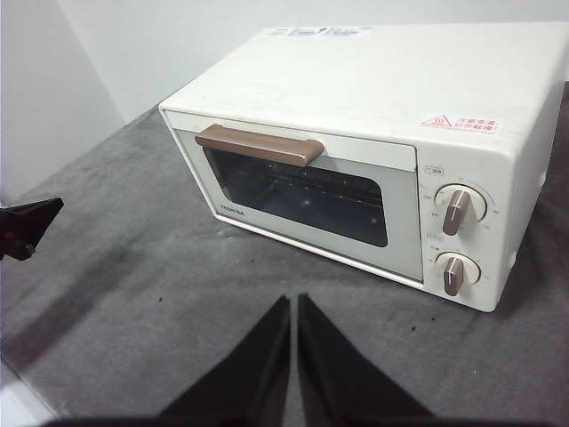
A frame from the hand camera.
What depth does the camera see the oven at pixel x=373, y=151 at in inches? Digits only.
12.3
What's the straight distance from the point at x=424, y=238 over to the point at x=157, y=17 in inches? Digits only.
41.6
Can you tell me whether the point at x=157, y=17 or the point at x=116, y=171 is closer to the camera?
point at x=116, y=171
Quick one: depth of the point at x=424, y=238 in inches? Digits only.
13.6
